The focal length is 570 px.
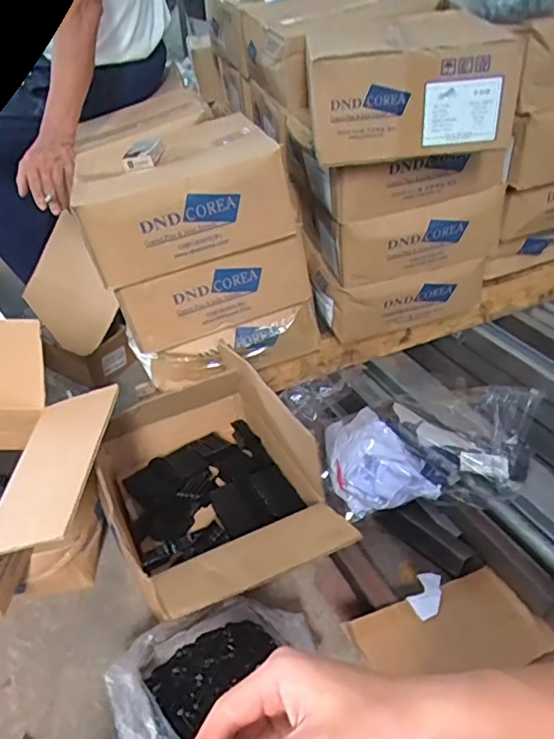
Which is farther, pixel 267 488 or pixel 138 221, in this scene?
pixel 267 488

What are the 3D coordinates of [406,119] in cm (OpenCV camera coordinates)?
(17.5, -33.8, 76.5)

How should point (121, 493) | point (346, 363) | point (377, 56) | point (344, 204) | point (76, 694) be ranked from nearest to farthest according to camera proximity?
1. point (377, 56)
2. point (76, 694)
3. point (344, 204)
4. point (121, 493)
5. point (346, 363)

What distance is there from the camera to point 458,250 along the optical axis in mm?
1023

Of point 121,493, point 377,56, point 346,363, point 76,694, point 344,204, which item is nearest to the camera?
point 377,56

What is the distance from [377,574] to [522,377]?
52.2 cm

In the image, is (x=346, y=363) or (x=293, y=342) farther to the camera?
(x=346, y=363)

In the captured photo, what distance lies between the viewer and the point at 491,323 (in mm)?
1242

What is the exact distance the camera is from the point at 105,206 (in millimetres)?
764

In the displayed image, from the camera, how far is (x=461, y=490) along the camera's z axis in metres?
0.898

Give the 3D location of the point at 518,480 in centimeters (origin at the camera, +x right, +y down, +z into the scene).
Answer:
(38.6, 17.7, 90.6)

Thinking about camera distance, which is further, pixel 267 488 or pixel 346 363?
pixel 346 363

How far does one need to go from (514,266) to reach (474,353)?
20.5 cm

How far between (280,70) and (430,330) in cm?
58.0

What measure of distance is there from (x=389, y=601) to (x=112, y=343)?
0.770 metres

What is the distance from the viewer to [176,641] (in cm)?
76.5

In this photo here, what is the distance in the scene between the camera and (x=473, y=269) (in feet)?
3.582

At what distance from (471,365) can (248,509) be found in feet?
1.872

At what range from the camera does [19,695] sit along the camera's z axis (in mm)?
788

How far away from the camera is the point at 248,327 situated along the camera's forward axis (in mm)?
971

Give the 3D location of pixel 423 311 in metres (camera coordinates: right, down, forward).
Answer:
(0.284, -0.113, 1.097)

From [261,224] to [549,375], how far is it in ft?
2.220

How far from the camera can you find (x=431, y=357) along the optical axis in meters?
1.192
